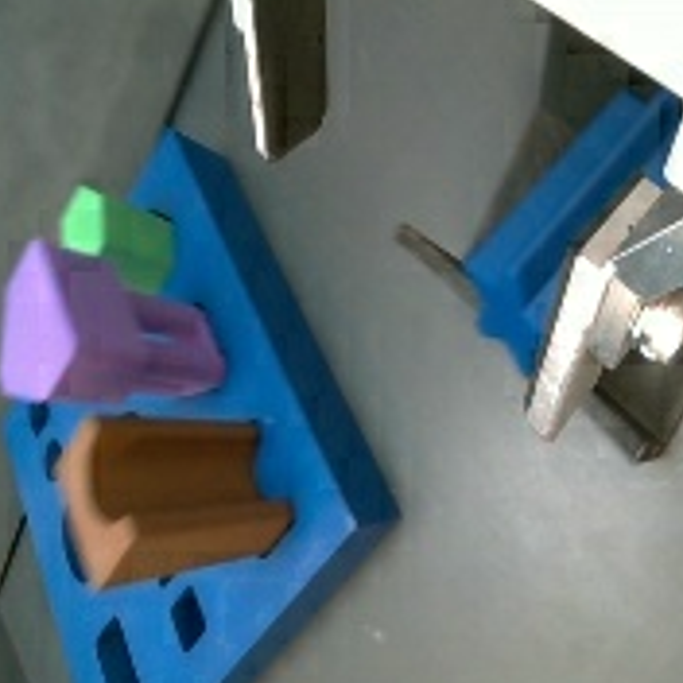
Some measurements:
Tell me the distance between the surface at x=118, y=681 and the surface at x=444, y=358.
[A] 26.3 centimeters [B] 36.8 centimeters
[A]
depth of the surface at x=211, y=607
[A] 34.1 centimeters [B] 22.3 centimeters
[A]
How far is the surface at x=417, y=114 from where the picture was taken?
[A] 35.1 centimeters [B] 17.9 centimeters
[A]
How far from the camera would you say the surface at x=118, y=681 is?
[A] 8.0 centimeters [B] 23.1 centimeters [C] 39.2 centimeters [D] 13.6 centimeters
[C]
Compute the depth of the surface at x=417, y=133 in camera coordinates.
[A] 24.8 centimeters [B] 35.0 centimeters
[B]
distance from camera to the surface at x=448, y=126?
[A] 17.3 centimeters [B] 8.8 centimeters [C] 33.9 centimeters [D] 4.5 centimeters
[C]
distance camera the surface at x=444, y=358
[A] 55.0 centimeters [B] 32.9 centimeters
[B]
